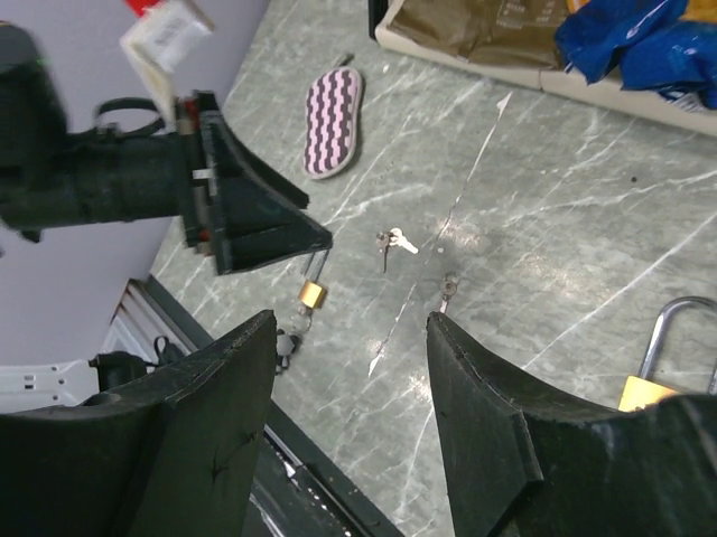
The camera depth at pixel 456,105 is 18.9 inches.
Pixel 292,239 and pixel 57,62 are 21.9 inches apart.
Judging by eye, pixel 57,62 is 24.0 inches from the camera.
The camera depth at pixel 603,337 is 13.8 inches.
